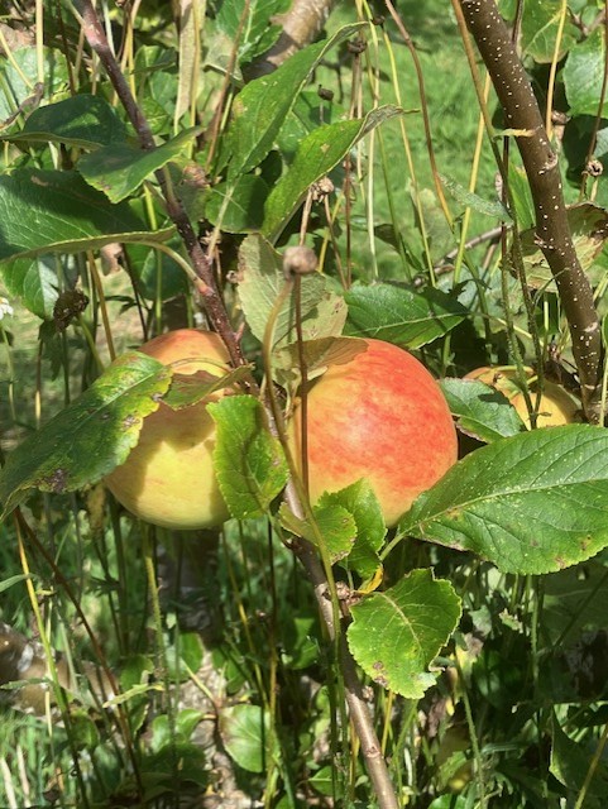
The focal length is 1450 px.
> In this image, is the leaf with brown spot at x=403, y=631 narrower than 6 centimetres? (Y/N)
Y.
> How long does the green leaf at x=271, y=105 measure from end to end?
8.0 centimetres.
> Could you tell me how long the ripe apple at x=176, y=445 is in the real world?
7.9 centimetres.
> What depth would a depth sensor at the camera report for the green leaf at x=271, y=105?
57.3 centimetres.
